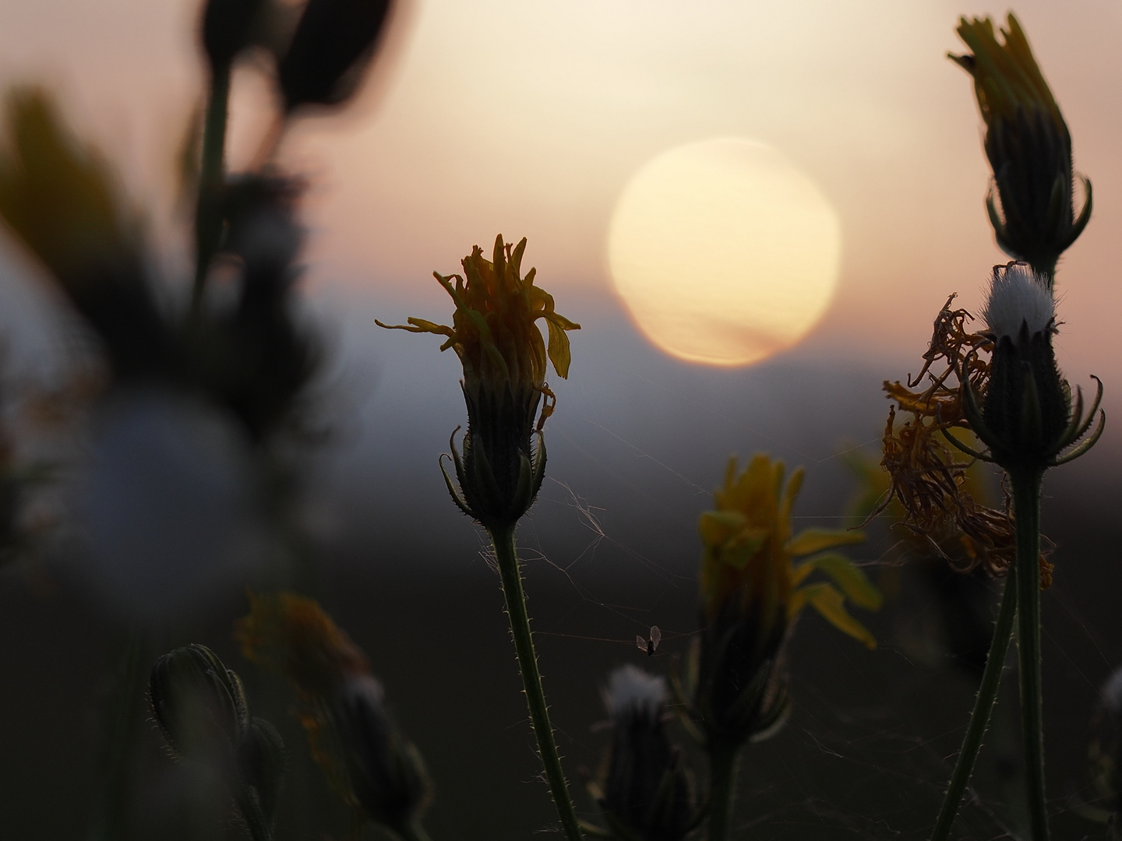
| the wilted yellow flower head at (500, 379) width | 1.4cm. |
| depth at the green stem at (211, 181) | 11.3cm. |
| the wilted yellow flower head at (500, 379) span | 2.1cm. |
